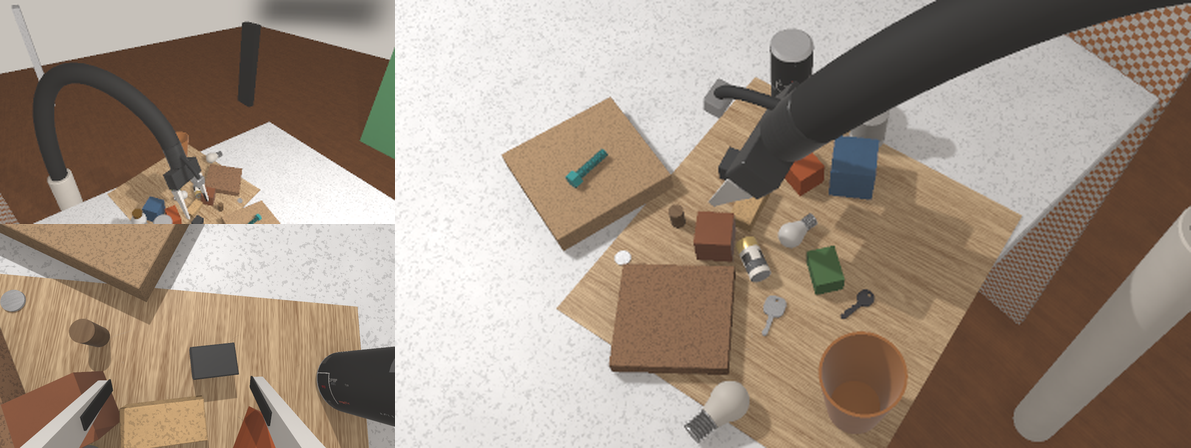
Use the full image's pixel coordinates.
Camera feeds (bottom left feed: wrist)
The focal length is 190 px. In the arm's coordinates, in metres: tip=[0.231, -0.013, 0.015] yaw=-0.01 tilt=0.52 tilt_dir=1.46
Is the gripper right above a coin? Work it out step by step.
Coin: pixel (13, 300)
Where the gripper would land: (182, 378)
Error right in the picture ~ -0.147 m
Error up in the picture ~ 0.071 m
Picture right, in the arm's axes = (cos(yaw), sin(yaw)) = (cos(-0.01), sin(-0.01)) = (1.000, -0.010)
Picture up, in the arm's axes = (-sin(yaw), cos(yaw)) = (0.010, 1.000)
Move = error right * picture right + error up * picture up = -0.147 * (1.000, -0.010) + 0.071 * (0.010, 1.000) = (-0.146, 0.072) m
New position = tip + move = (0.231, -0.013) + (-0.146, 0.072) = (0.085, 0.059) m
Length of the move = sqrt((-0.146)**2 + 0.072**2) = 0.163 m
Lined up (within 0.02 m)? 0.163 >= 0.02, so no
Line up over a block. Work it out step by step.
Block: pixel (213, 360)
Where the gripper would land: (182, 378)
Error right in the picture ~ 0.024 m
Error up in the picture ~ 0.014 m
Picture right, in the arm's axes = (cos(yaw), sin(yaw)) = (cos(-0.01), sin(-0.01)) = (1.000, -0.010)
Picture up, in the arm's axes = (-sin(yaw), cos(yaw)) = (0.010, 1.000)
Move = error right * picture right + error up * picture up = 0.024 * (1.000, -0.010) + 0.014 * (0.010, 1.000) = (0.024, 0.014) m
New position = tip + move = (0.231, -0.013) + (0.024, 0.014) = (0.255, 0.001) m
Length of the move = sqrt(0.024**2 + 0.014**2) = 0.028 m
Lined up to begin with (within 0.02 m)? 0.028 >= 0.02, so no
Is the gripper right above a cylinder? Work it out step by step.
Cylinder: pixel (89, 333)
Where the gripper would land: (182, 378)
Error right in the picture ~ -0.067 m
Error up in the picture ~ 0.036 m
Picture right, in the arm's axes = (cos(yaw), sin(yaw)) = (cos(-0.01), sin(-0.01)) = (1.000, -0.010)
Picture up, in the arm's axes = (-sin(yaw), cos(yaw)) = (0.010, 1.000)
Move = error right * picture right + error up * picture up = -0.067 * (1.000, -0.010) + 0.036 * (0.010, 1.000) = (-0.067, 0.037) m
New position = tip + move = (0.231, -0.013) + (-0.067, 0.037) = (0.164, 0.024) m
Length of the move = sqrt((-0.067)**2 + 0.037**2) = 0.077 m
Lined up (within 0.02 m)? 0.077 >= 0.02, so no
